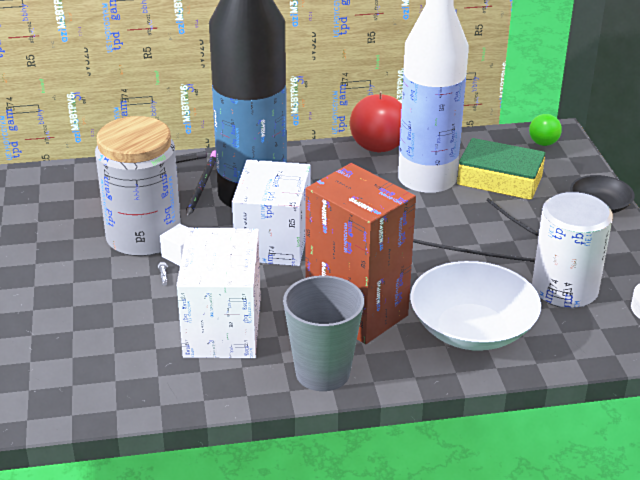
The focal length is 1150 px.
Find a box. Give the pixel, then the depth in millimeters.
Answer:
(363,242), 1147 millimeters

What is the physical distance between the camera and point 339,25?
1851 millimetres

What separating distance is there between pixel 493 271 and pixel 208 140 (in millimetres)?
790

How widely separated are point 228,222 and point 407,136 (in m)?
0.25

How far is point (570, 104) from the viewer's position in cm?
274.7

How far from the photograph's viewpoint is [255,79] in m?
1.32

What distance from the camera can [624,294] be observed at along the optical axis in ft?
4.24

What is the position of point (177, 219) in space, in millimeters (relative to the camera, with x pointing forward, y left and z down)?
(1348, 167, -24)

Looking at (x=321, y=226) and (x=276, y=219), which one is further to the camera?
(x=276, y=219)

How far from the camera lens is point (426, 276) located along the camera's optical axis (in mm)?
1254

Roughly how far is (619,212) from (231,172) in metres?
0.48

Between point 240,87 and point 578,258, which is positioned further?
point 240,87

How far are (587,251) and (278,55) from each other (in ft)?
1.35

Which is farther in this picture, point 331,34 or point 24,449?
point 331,34

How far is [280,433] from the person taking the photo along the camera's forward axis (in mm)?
1141

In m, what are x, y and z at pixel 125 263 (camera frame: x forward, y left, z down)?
(1.333, 0.225, 0.027)

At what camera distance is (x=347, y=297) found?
115.6 cm

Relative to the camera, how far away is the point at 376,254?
3.800 feet
